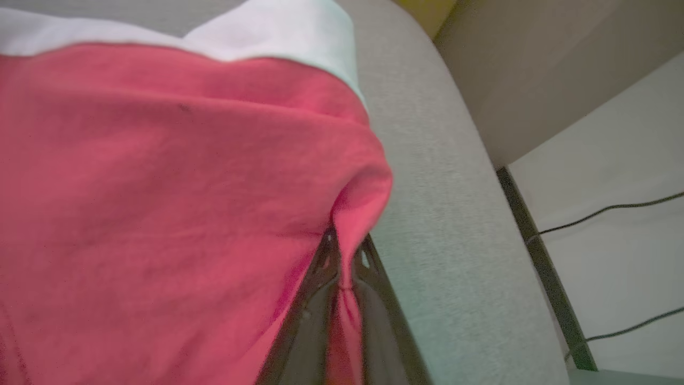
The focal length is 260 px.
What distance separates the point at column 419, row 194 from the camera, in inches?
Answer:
Approximately 7.7 in
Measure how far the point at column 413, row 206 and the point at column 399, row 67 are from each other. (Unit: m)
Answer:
Approximately 0.156 m
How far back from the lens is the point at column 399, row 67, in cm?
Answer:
Approximately 25.9 cm
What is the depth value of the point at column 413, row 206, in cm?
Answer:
Approximately 18.9 cm
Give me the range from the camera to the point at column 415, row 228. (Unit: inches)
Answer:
Approximately 7.1 in
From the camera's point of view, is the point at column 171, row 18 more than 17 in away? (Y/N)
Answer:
N
